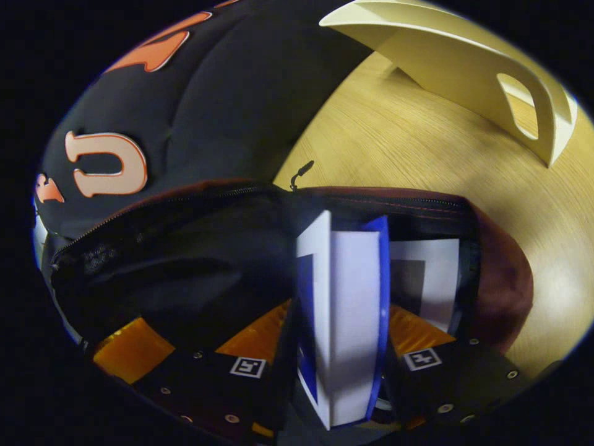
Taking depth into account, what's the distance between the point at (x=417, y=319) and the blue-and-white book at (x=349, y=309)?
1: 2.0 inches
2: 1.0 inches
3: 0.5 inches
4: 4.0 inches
1: 2.0 inches
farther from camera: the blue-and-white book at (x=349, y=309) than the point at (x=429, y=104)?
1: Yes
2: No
2: No
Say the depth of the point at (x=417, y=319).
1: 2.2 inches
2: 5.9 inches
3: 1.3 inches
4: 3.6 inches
4: 3.6 inches
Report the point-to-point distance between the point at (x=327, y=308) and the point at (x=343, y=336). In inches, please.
0.8 inches
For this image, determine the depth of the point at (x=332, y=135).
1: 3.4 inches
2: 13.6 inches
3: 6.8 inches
2: 13.6 inches
